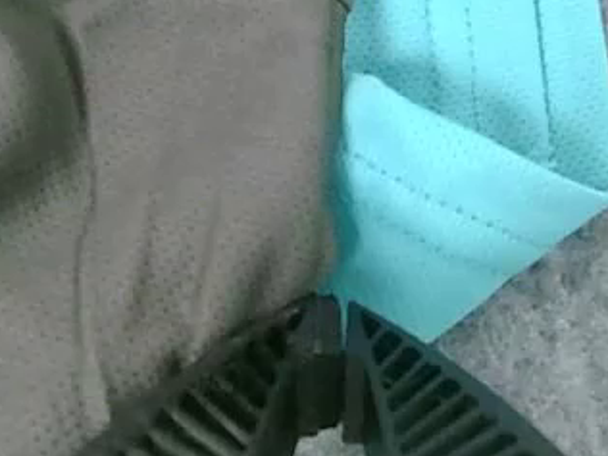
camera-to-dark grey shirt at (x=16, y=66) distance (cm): 14.2
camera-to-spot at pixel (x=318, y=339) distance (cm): 12.2
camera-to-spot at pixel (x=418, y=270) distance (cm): 13.7
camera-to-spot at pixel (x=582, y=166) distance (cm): 13.5
